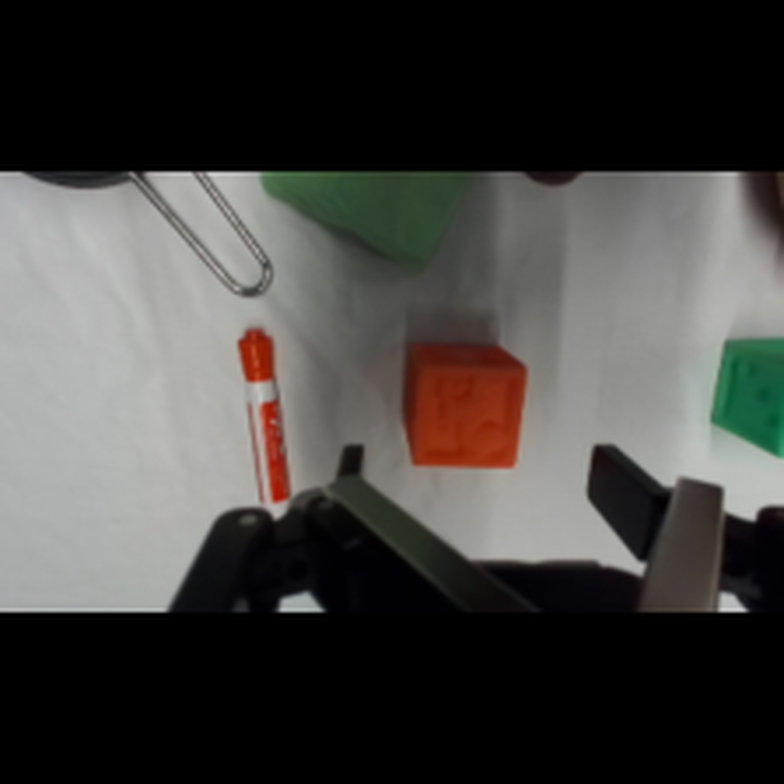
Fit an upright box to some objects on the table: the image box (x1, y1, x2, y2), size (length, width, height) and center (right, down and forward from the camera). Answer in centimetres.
- orange cube block: [406, 346, 528, 469], [5.9, 5.9, 4.7], [3.7, 0.5, 23.9] cm

